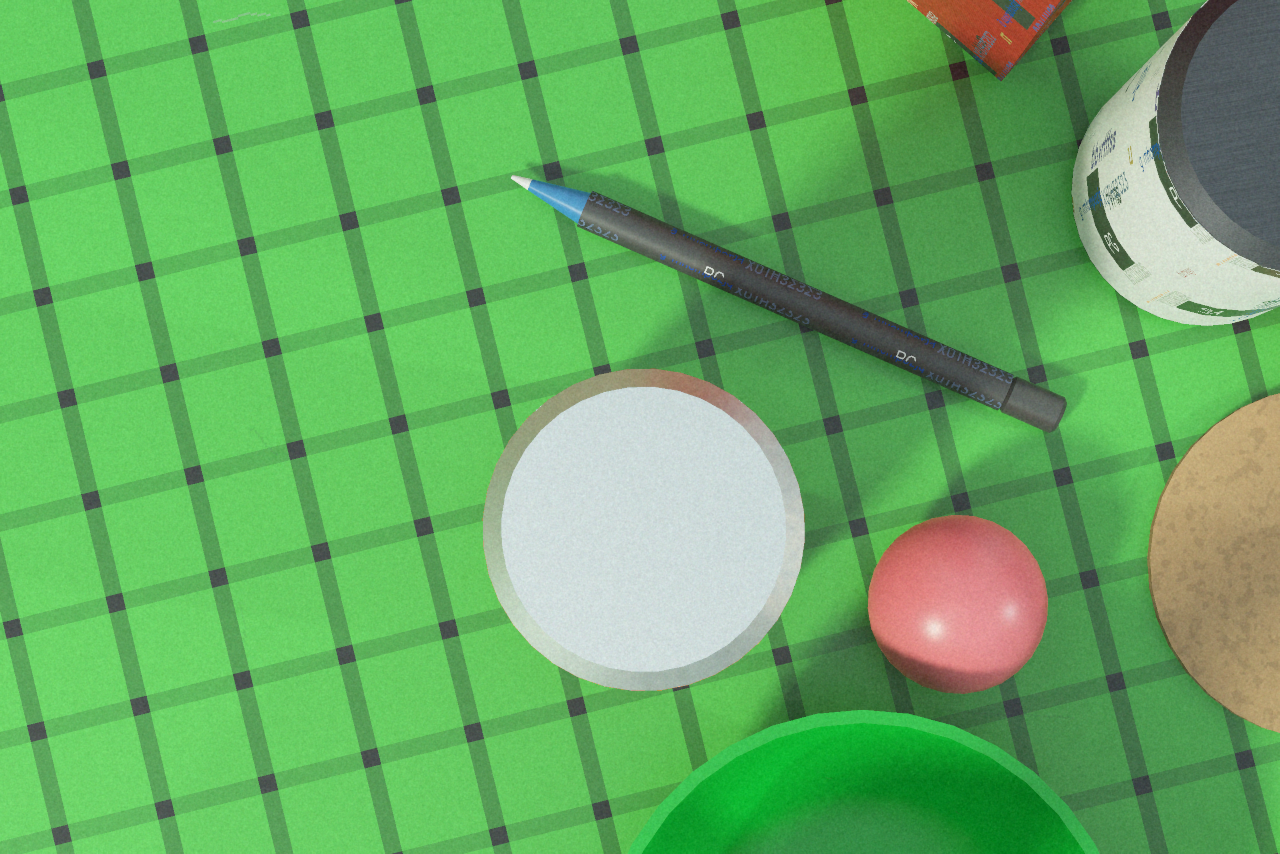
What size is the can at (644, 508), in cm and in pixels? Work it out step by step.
Physical span ≈ 6.5 cm
Endpoints: (644, 369), (644, 690)
Span in the image = 690 − 369 = 321 px
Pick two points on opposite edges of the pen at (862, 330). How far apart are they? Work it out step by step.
Physical span ≈ 14.7 cm
Endpoints: (512, 177), (1061, 417)
Span in the image = √((1061 − 512)² + (417 − 177)²) = 599 px
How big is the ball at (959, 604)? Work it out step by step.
Physical span ≈ 4.2 cm
Endpoints: (868, 604), (1047, 604)
Span in the image = 1047 − 868 = 179 px
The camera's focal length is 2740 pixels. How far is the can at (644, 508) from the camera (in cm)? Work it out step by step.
Depth = focal length × physical span / span in the image = 2740 × 6.5 / 321 = 55.5 cm
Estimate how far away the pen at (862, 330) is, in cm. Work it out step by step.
Depth = focal length × physical span / span in the image = 2740 × 14.7 / 599 = 67.2 cm
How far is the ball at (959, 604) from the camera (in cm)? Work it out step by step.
Depth = focal length × physical span / span in the image = 2740 × 4.2 / 179 = 64.3 cm
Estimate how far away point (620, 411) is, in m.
0.56
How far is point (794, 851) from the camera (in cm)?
67.0
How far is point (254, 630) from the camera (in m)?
0.68
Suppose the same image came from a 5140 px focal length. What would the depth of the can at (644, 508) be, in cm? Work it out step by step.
Depth = focal length × physical span / span in the image = 5140 × 6.5 / 321 = 104.1 cm
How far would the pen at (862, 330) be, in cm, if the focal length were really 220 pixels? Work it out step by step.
Depth = focal length × physical span / span in the image = 220 × 14.7 / 599 = 5.4 cm
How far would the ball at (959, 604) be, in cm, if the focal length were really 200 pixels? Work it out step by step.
Depth = focal length × physical span / span in the image = 200 × 4.2 / 179 = 4.7 cm
